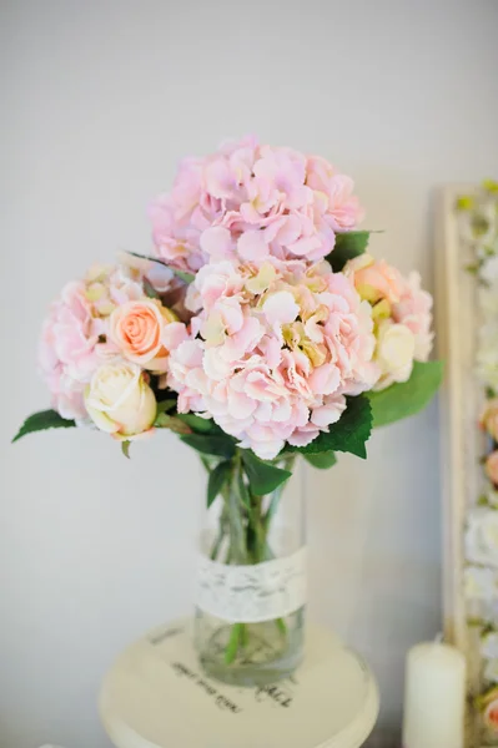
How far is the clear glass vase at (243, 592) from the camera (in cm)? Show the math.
Endpoints: (294, 462), (294, 672)
Real span ≈ 28.3 cm
Span in the image = 672 − 462 = 210 px
Focal length ≈ 610 px
Distance from the camera = focal length × real span / span in the image = 610 × 28.3 / 210 = 82.2 cm
